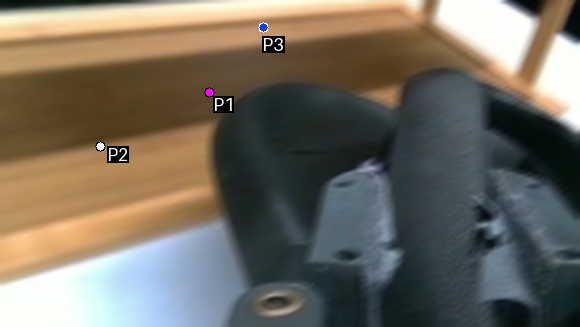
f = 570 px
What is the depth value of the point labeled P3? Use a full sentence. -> The z-distance from the camera to the point labeled P3 is 50.2 cm.
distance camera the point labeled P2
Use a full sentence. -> The point labeled P2 has a depth from the camera of 34.6 cm.
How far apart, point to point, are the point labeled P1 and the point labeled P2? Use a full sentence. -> As the crow flies, the point labeled P1 to the point labeled P2 is 9.0 cm.
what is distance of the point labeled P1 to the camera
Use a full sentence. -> The estimated depth of the point labeled P1 from the camera is 40.7 cm.
